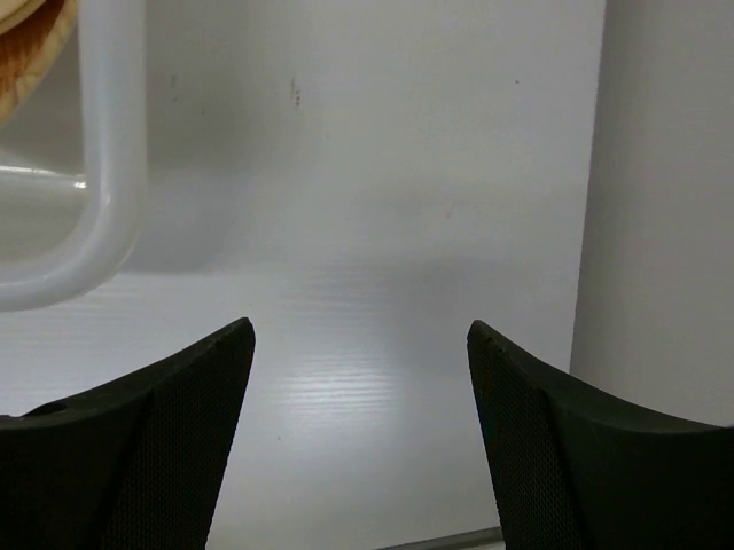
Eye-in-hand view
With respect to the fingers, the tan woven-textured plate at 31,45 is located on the left.
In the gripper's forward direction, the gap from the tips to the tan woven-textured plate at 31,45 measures 12.7 centimetres.
